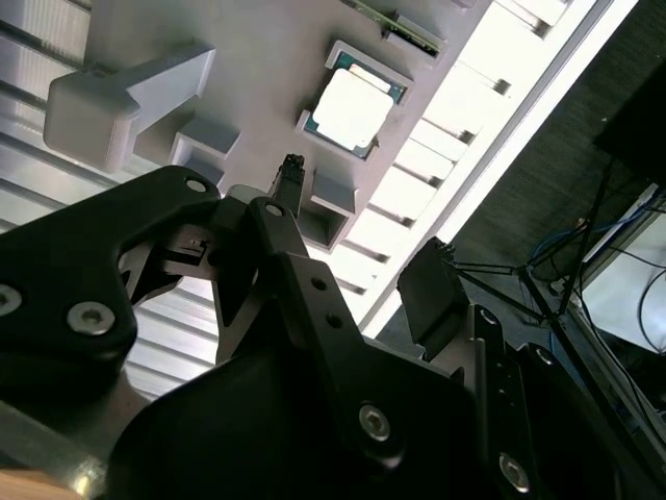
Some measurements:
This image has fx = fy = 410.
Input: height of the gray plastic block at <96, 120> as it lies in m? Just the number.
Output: 0.141
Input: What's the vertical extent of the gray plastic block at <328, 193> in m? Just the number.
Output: 0.045
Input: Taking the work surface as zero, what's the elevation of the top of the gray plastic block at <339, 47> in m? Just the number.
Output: 0.017
